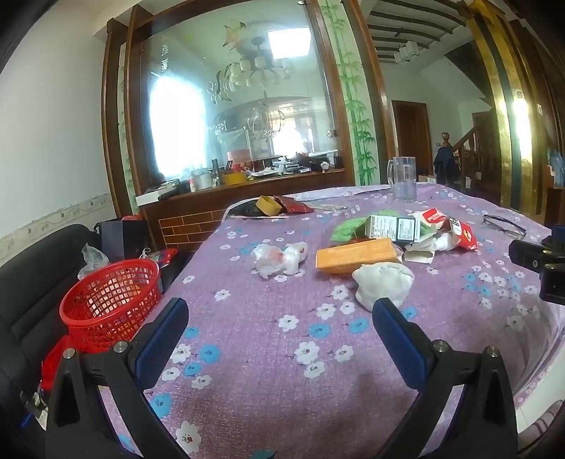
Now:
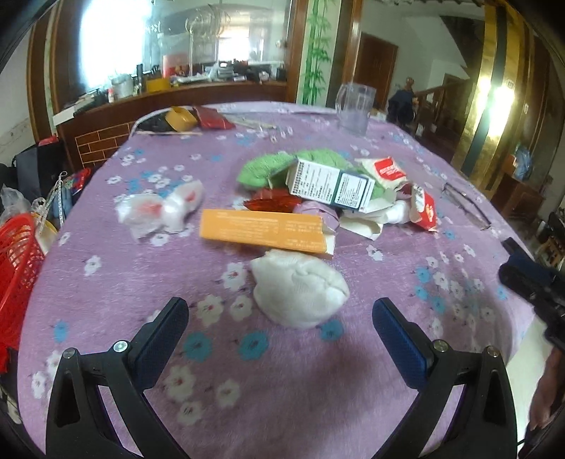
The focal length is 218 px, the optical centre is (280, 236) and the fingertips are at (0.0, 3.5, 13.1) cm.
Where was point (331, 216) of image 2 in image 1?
[397, 248]
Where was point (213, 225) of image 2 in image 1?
[325, 258]
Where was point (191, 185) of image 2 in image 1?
[299, 244]
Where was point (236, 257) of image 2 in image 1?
[339, 283]
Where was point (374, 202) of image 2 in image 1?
[424, 236]
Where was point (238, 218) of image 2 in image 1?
[341, 250]
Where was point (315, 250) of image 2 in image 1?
[390, 257]
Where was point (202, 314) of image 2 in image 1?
[321, 313]
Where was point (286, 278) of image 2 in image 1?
[376, 272]
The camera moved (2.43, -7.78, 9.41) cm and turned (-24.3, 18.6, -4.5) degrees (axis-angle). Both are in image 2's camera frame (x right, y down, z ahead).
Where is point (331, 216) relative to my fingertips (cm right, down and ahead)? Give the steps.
Same point in image 1: (397, 248)
Lens distortion: too large to triangulate
Estimated depth ≈ 19.9 cm
Right of the camera = (x - centre x) * depth / focal length = (331 - 280) * 19.9 / 218 = 4.7 cm
Down from the camera = (y - centre y) * depth / focal length = (216 - 236) * 19.9 / 218 = -1.8 cm
From the fingertips = (right, down, depth) - fingertips = (4.7, -1.8, 19.9) - (0.0, 3.5, 13.1) = (4.7, -5.3, 6.8) cm
Between the fingers? no
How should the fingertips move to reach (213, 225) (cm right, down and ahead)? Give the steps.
Same point in image 1: (325, 258)
Lens distortion: small
Corrected for the turn = (325, 258) rotated by (24.3, -18.6, 4.5) degrees = (255, 163)
Disparity in y = 163 - 225 = -62 px
Pixels from centre = 163 - 236 = -73 px
Depth = (focal length * move down - pixels from centre * move ahead) / disparity = (218 * (-7.78) - (-73) * 9.41) / (-62) = (-1696.04 - (-686.93)) / (-62) = -1009.11 / (-62) = 16.3 cm
Right of the camera ≈ -5.3 cm
Down from the camera ≈ -0.8 cm
From the fingertips = (right, down, depth) - fingertips = (-5.3, -0.8, 16.3) - (0.0, 3.5, 13.1) = (-5.3, -4.3, 3.2) cm
Between the fingers? no
